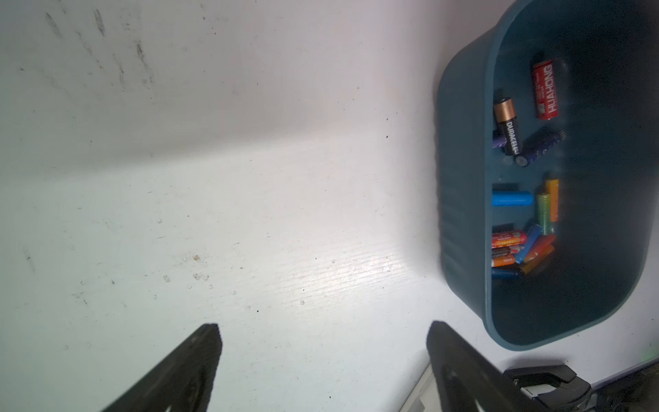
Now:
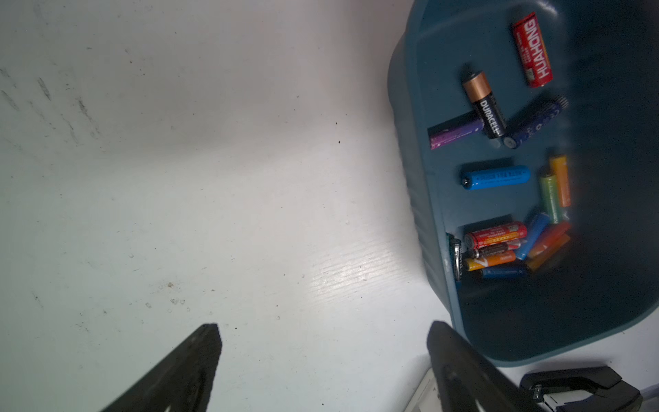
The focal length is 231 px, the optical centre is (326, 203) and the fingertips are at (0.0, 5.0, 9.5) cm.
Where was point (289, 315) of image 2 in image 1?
[313, 301]
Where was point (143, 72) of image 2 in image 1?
[215, 31]
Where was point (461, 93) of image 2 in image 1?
[492, 112]
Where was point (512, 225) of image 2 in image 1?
[515, 232]
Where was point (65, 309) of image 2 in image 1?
[63, 275]
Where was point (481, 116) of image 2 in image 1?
[504, 134]
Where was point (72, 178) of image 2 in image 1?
[109, 125]
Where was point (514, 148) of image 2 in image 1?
[524, 166]
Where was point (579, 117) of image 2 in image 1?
[571, 149]
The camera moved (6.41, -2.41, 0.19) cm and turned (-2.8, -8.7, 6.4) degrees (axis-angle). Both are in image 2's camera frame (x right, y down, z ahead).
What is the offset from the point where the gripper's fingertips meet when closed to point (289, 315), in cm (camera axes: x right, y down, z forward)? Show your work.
Same point in image 1: (313, 301)
Lens distortion: small
Corrected for the turn = (313, 301) rotated by (2.8, 8.7, -6.4) degrees = (358, 287)
Parallax in x = 358 - 289 = 69 px
Pixels from centre = 358 - 326 = 32 px
Depth = (focal length * move right - pixels from centre * move ahead) / parallax = (231 * 6.41 - 32 * 0.19) / 69 = (1480.71 - 6.08) / 69 = 1474.63 / 69 = 21.4 cm
Right of the camera ~ -3.5 cm
Down from the camera ~ 9.7 cm
Offset = (right, down, depth) - fingertips = (-3.5, 9.7, 21.4) - (0.0, 5.0, 9.5) = (-3.5, 4.7, 11.9) cm
Between the fingers? no
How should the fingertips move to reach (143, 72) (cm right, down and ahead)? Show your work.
Same point in image 1: (215, 31)
Lens distortion: small
Corrected for the turn = (215, 31) rotated by (2.8, 8.7, -6.4) degrees = (234, 36)
Parallax in x = 234 - 143 = 91 px
Pixels from centre = 234 - 326 = -92 px
Depth = (focal length * move right - pixels from centre * move ahead) / parallax = (231 * 6.41 - (-92) * 0.19) / 91 = (1480.71 - (-17.48)) / 91 = 1498.19 / 91 = 16.5 cm
Right of the camera ~ -13.1 cm
Down from the camera ~ -8.8 cm
Offset = (right, down, depth) - fingertips = (-13.1, -8.8, 16.5) - (0.0, 5.0, 9.5) = (-13.1, -13.8, 7.0) cm
Between the fingers? no
